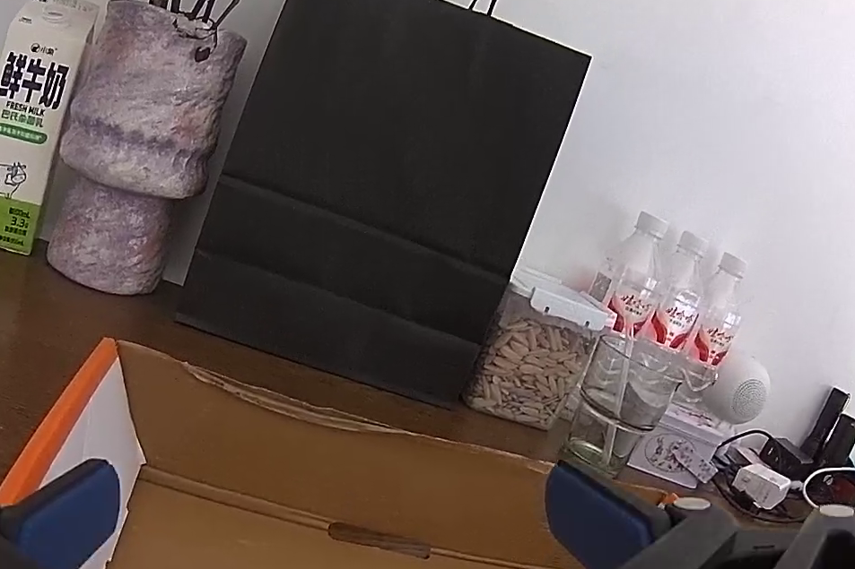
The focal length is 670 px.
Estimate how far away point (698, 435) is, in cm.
57.2
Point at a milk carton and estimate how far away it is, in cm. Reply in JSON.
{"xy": [47, 37], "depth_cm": 50.3}
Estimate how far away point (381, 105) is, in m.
0.517
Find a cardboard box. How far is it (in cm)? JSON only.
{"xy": [386, 535], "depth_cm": 34.6}
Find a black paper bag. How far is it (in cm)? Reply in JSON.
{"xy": [401, 126], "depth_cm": 52.1}
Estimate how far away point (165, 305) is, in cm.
57.7
